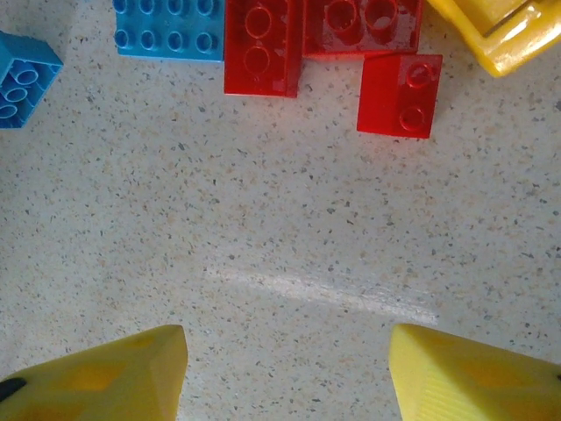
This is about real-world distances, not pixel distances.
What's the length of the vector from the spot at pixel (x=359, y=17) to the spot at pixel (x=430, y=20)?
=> 0.035 m
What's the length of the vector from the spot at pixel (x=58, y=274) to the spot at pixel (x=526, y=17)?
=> 0.327 m
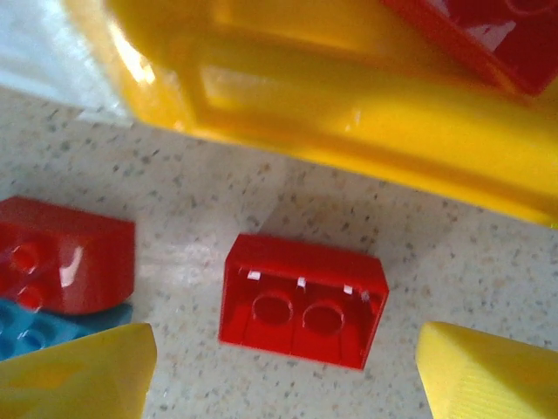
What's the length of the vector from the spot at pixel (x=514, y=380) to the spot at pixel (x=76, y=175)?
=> 0.136 m
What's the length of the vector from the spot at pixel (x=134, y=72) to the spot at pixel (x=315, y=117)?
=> 0.033 m
